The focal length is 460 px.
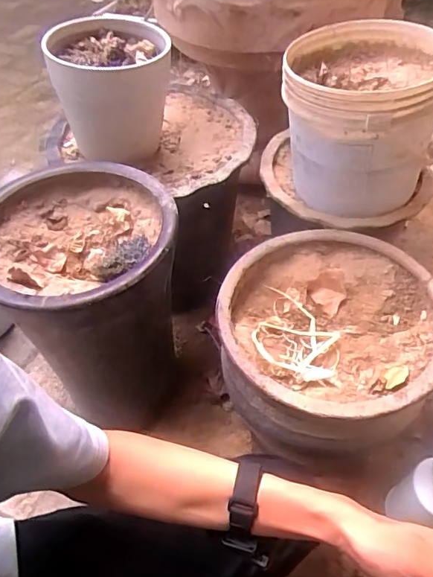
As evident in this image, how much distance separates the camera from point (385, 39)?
2.493 ft

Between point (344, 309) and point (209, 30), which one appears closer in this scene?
point (344, 309)

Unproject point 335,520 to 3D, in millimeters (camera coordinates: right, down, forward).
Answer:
(103, 202, 410)

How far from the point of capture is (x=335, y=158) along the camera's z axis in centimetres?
71.8

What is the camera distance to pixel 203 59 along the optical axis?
104.3 centimetres

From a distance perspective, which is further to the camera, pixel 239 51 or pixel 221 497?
pixel 239 51

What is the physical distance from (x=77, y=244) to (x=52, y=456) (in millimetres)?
363

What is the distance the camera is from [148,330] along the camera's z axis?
0.673 metres

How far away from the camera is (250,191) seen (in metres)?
1.304

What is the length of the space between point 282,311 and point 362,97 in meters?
0.334

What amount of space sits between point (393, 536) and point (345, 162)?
521mm

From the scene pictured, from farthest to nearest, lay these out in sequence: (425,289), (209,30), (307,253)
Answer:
1. (209,30)
2. (307,253)
3. (425,289)

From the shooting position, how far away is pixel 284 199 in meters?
0.812

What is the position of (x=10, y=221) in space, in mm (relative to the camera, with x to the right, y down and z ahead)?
(-300, -98, 677)

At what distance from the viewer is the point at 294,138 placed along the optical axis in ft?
2.501

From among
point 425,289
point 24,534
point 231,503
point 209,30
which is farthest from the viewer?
point 209,30

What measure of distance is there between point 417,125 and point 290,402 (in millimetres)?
428

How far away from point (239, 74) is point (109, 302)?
2.420 ft

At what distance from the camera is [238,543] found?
1.511ft

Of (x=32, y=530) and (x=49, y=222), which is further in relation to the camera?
(x=49, y=222)

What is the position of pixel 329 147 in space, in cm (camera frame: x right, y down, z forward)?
(17.4, -21.7, 70.2)

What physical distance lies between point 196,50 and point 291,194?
435 millimetres

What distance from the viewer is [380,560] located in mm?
376
